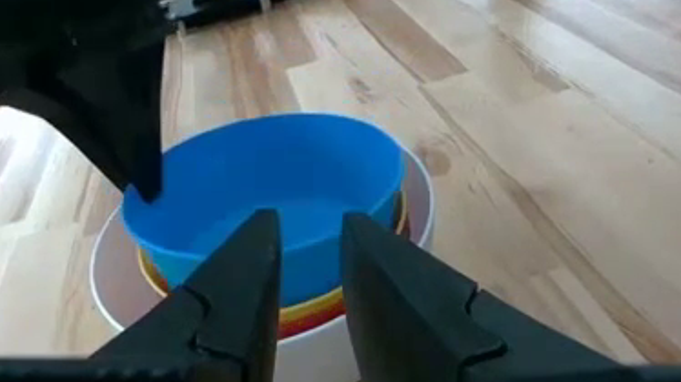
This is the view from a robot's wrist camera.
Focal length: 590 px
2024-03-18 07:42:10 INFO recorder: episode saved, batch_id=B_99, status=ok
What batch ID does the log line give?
The batch ID in the log line is B_99.
Depth estimate for the spot at pixel (299, 319), please.
roughly 21.4 cm
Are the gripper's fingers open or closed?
Open, with a gap between them
camera to the spot at (585, 173) distance pls
roughly 33.9 cm
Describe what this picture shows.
A dark gripper is in front of a stack of nested, differently colored bowls on a light wood surface, with another black object reaching in from the upper left.
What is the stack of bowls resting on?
A light wood surface
What depth does the camera see the spot at (643, 355) at?
roughly 24.7 cm
Camera-to-spot at (315, 288) range?
roughly 21.3 cm
